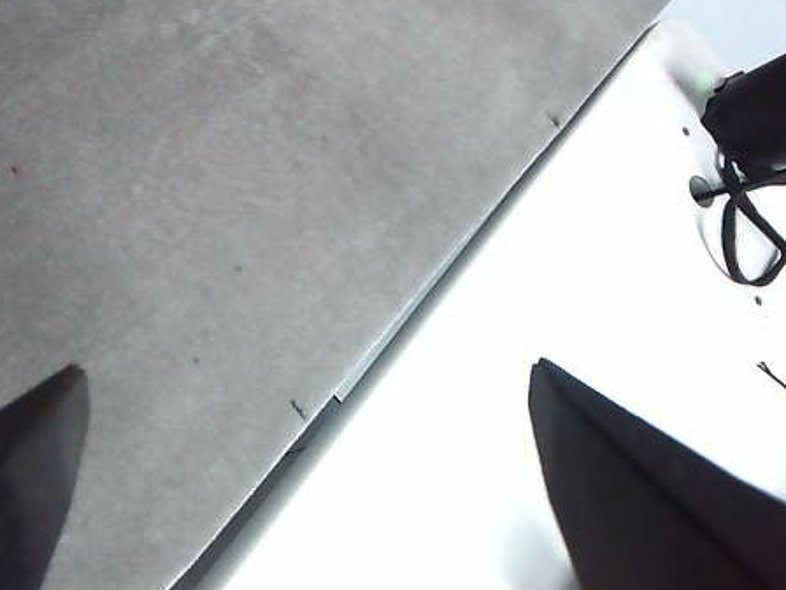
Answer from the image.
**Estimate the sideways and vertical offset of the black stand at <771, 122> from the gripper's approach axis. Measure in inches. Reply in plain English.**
In the end effector's frame, pointing the fingers straight at the black stand at <771, 122> calls for a shift of 10.0 in right and 1.9 in down.

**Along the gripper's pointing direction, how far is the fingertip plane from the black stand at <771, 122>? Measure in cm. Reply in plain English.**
The black stand at <771, 122> lies ahead of the gripper tips, along the gripper axis, by 32.7 cm.

